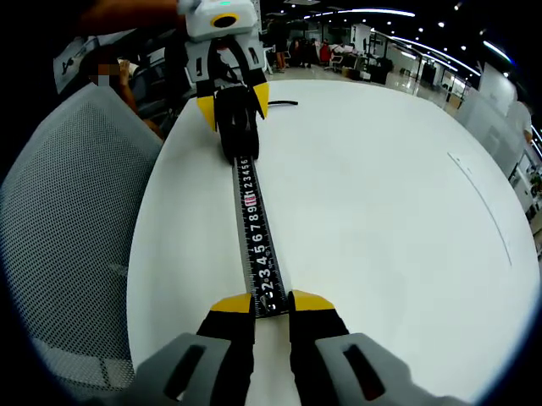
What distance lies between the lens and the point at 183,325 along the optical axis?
0.360 feet

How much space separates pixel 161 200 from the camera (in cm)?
19.1

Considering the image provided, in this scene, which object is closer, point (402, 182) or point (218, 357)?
point (218, 357)

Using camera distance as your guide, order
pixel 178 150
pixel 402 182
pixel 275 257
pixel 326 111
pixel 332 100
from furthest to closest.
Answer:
pixel 332 100 → pixel 326 111 → pixel 178 150 → pixel 402 182 → pixel 275 257

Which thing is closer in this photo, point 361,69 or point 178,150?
point 178,150

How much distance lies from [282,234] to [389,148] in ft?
0.76

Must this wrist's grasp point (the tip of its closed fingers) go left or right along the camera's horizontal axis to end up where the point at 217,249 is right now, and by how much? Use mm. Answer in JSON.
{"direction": "left", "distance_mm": 54}

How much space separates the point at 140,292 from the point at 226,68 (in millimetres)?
1089

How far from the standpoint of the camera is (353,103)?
1.150 feet

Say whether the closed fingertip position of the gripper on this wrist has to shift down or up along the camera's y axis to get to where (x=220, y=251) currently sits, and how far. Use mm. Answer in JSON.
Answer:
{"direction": "up", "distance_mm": 24}

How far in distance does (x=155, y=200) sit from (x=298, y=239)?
0.18 m

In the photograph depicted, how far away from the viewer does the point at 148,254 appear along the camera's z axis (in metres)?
0.15

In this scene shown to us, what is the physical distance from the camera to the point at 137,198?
8.48 inches

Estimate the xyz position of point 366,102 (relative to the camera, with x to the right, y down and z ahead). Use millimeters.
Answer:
(244, -278, 364)

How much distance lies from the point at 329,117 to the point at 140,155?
0.35 meters

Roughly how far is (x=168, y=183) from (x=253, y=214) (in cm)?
13.8

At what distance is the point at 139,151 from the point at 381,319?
1.268ft

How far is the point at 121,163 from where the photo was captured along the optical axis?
0.19 m

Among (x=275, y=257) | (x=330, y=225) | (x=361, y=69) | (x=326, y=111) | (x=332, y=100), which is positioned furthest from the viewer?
(x=361, y=69)

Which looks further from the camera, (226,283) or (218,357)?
(226,283)

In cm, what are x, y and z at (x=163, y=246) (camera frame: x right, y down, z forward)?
(-11.0, 3.8, 15.3)

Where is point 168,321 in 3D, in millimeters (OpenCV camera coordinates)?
(-88, 96, 110)

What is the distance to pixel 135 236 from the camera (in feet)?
0.53

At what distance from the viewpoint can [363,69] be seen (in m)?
2.79

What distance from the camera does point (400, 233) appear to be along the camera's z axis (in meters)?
0.15

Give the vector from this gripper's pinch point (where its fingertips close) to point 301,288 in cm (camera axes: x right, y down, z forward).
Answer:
(1.8, 0.0, 0.3)

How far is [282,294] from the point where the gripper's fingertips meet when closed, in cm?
1.6
